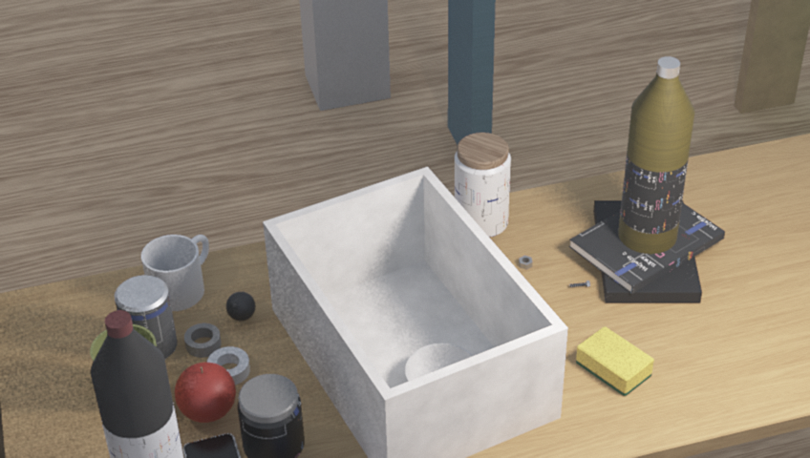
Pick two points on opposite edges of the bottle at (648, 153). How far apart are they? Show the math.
Physical size ~ 8.6 cm
Endpoints: (627, 150), (687, 159)
Size in pixels = sqrt((687 - 627)**2 + (159 - 150)**2) = 61 px
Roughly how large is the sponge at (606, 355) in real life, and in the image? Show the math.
Physical size ~ 9.7 cm
Endpoints: (586, 341), (644, 381)
Size in pixels = sqrt((644 - 586)**2 + (381 - 341)**2) = 70 px
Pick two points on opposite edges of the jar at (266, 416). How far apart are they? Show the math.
Physical size ~ 7.9 cm
Endpoints: (239, 419), (301, 414)
Size in pixels = sqrt((301 - 239)**2 + (419 - 414)**2) = 62 px
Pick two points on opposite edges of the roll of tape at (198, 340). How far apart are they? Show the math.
Physical size ~ 5.0 cm
Endpoints: (184, 340), (220, 340)
Size in pixels = 220 - 184 = 36 px
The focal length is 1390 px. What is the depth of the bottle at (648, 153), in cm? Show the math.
Depth = focal length * physical size / size in pixels = 1390 * 8.6 / 61 = 196.0 cm
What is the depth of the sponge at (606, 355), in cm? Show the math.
Depth = focal length * physical size / size in pixels = 1390 * 9.7 / 70 = 192.6 cm
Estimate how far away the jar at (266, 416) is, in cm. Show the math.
Depth = focal length * physical size / size in pixels = 1390 * 7.9 / 62 = 177.1 cm
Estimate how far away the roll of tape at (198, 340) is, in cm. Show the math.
Depth = focal length * physical size / size in pixels = 1390 * 5.0 / 36 = 193.1 cm
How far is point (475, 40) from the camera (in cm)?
331.4
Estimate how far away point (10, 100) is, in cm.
385.2
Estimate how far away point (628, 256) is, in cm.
207.3
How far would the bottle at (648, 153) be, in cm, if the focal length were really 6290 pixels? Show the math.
Depth = focal length * physical size / size in pixels = 6290 * 8.6 / 61 = 886.8 cm
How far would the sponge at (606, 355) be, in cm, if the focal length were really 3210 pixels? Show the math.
Depth = focal length * physical size / size in pixels = 3210 * 9.7 / 70 = 444.8 cm
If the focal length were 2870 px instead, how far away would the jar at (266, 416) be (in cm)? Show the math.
Depth = focal length * physical size / size in pixels = 2870 * 7.9 / 62 = 365.7 cm
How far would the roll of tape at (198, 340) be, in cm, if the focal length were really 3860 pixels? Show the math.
Depth = focal length * physical size / size in pixels = 3860 * 5.0 / 36 = 536.1 cm
